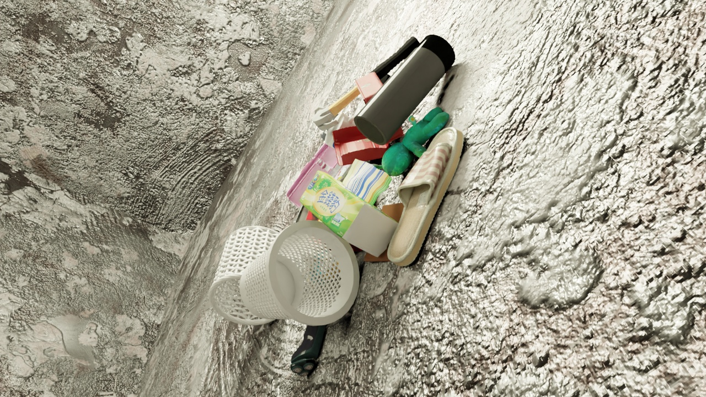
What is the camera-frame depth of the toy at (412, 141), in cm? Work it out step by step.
Edges: (440, 107), (387, 173)
Actual size parallel to the image plane ≈ 16.8 cm
Size in the image = √((440 - 387)² + (173 - 107)²) = 85 px
Focal length ≈ 510 px
Depth = focal length · actual size / size in the image = 510 · 16.8 / 85 = 100.8 cm
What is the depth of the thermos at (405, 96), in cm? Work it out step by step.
Edges: (446, 41), (365, 137)
Actual size parallel to the image plane ≈ 25.7 cm
Size in the image = √((446 - 365)² + (137 - 41)²) = 126 px
Depth = focal length · actual size / size in the image = 510 · 25.7 / 126 = 104.0 cm
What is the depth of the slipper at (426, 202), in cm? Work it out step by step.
Edges: (451, 127), (391, 262)
Actual size parallel to the image plane ≈ 25.7 cm
Size in the image = √((451 - 391)² + (262 - 127)²) = 148 px
Depth = focal length · actual size / size in the image = 510 · 25.7 / 148 = 88.6 cm
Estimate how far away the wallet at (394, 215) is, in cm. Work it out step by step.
Edges: (392, 204), (375, 262)
Actual size parallel to the image plane ≈ 11.6 cm
Size in the image = √((392 - 375)² + (262 - 204)²) = 60 px
Depth = focal length · actual size / size in the image = 510 · 11.6 / 60 = 98.6 cm
